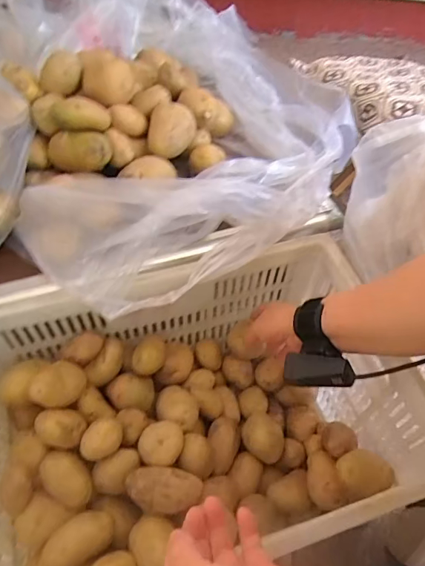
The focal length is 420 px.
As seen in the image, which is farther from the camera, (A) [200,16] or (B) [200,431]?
(A) [200,16]

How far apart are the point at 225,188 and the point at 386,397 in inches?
11.94

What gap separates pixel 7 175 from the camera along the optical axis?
49.0 centimetres

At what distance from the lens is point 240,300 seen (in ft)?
2.022

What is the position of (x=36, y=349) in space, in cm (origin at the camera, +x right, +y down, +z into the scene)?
(-22.6, 8.5, 54.3)

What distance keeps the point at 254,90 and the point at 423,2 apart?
3.877ft

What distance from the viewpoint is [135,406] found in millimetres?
533

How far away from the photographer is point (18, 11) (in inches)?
37.59

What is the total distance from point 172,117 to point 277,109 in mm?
190

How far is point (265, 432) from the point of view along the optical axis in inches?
22.56

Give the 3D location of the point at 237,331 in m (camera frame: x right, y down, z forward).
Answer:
(0.038, 0.074, 0.633)

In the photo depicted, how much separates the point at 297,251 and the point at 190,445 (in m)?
0.274

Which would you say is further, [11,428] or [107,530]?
[11,428]

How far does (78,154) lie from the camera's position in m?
0.533

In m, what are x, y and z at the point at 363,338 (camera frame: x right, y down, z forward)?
(0.147, 0.054, 0.407)

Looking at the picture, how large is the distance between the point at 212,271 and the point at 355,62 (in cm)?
66.9

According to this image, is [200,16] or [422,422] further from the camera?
[200,16]

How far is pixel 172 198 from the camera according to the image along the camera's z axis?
466 millimetres

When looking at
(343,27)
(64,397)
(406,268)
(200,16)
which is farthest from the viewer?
(343,27)

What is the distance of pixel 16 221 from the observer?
0.479 metres

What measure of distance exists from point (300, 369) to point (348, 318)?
0.081 m

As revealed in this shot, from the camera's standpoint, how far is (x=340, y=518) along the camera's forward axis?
1.172 feet

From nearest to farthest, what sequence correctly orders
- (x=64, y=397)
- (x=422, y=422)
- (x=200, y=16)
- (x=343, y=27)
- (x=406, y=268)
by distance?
(x=406, y=268)
(x=422, y=422)
(x=64, y=397)
(x=200, y=16)
(x=343, y=27)
